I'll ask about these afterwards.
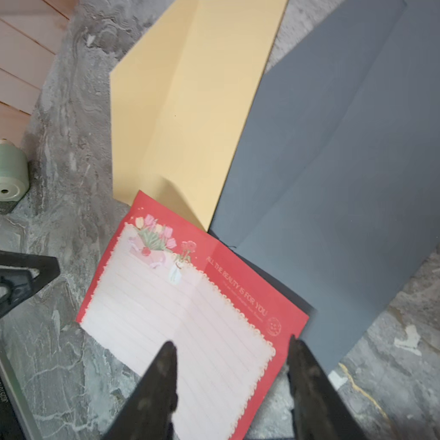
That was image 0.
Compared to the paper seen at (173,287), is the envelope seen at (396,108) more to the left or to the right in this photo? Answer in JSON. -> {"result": "right"}
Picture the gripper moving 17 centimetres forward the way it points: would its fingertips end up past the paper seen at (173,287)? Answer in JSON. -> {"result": true}
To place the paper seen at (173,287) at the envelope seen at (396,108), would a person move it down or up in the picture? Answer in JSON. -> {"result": "up"}
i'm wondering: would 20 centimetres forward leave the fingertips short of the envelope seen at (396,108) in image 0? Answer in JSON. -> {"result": false}
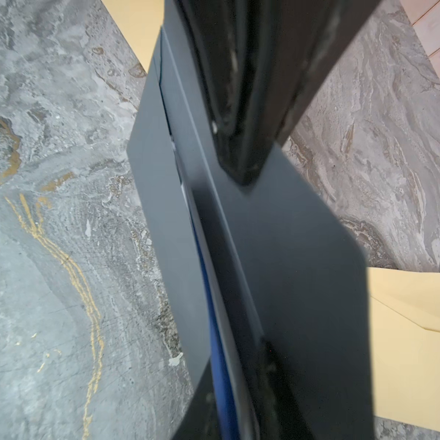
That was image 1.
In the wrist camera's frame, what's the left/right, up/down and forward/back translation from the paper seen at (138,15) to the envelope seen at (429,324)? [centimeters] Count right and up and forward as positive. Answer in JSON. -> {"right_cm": 32.6, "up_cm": -30.3, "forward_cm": 6.1}
